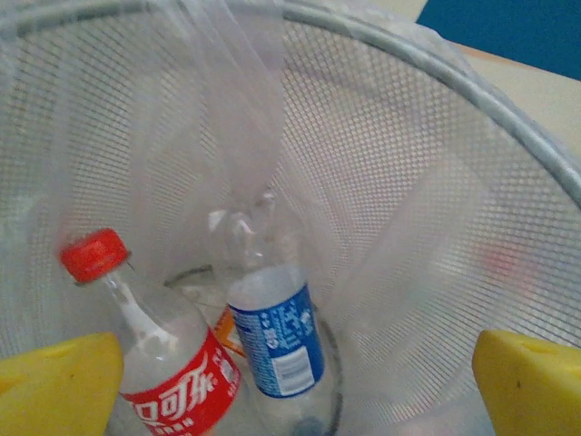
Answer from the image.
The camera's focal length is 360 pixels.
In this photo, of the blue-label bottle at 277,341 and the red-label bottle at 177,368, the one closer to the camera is the red-label bottle.
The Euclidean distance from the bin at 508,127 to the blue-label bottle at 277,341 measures 178 mm.
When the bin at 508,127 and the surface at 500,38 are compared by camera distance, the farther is the surface at 500,38.
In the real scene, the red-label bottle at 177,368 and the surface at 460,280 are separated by 162 mm, point to point.
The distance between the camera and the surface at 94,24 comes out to 130 mm.
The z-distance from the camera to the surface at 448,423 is 186 mm.
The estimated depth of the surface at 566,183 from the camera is 137 mm.
